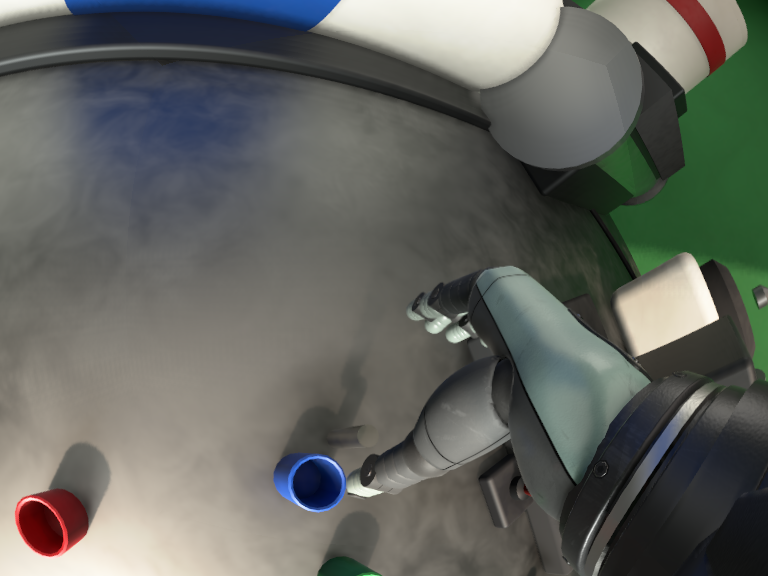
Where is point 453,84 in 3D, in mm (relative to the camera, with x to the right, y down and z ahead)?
(178, -522, 719)

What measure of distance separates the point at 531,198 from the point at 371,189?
1.522 ft

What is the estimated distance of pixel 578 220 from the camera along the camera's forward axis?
33.07 inches

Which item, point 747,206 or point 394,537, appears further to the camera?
point 747,206

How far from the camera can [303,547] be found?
0.189 metres

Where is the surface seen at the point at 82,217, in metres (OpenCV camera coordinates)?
(-0.266, -0.062, 0.199)

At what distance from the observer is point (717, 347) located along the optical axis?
22.7 cm

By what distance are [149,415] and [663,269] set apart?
899mm

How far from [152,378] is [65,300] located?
0.100 m

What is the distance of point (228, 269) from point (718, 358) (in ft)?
1.585

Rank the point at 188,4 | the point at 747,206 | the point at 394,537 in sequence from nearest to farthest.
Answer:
1. the point at 394,537
2. the point at 188,4
3. the point at 747,206

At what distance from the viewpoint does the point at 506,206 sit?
1.931ft

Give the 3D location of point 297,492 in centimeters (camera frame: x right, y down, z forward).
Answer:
(-6.5, 15.3, 20.7)

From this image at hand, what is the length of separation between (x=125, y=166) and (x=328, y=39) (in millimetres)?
473

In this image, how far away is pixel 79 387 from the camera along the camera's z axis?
0.509 feet

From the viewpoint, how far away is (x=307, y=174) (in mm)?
357

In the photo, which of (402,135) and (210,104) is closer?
(210,104)

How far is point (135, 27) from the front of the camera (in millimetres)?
275

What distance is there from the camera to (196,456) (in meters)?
0.185

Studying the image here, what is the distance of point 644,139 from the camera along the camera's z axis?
0.552 meters

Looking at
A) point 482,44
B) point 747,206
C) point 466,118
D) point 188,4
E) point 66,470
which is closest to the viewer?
point 66,470

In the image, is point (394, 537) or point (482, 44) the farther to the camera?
point (482, 44)

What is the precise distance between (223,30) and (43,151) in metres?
0.336
